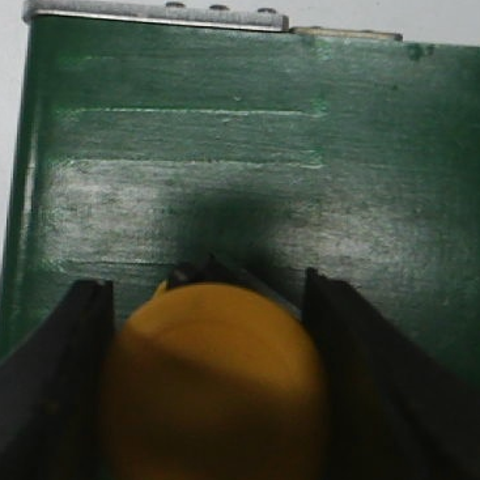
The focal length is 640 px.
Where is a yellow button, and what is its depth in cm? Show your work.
Pixel: (212, 417)
Edge pixels: (100, 401), (326, 401)
Apparent size = 326 - 100 = 226 px
Actual size ≈ 3.8 cm
Distance = focal length * actual size / apparent size = 640 * 3.8 / 226 = 10.8 cm
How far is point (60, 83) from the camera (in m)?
0.19
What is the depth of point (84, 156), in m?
0.19
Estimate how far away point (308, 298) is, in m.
0.13
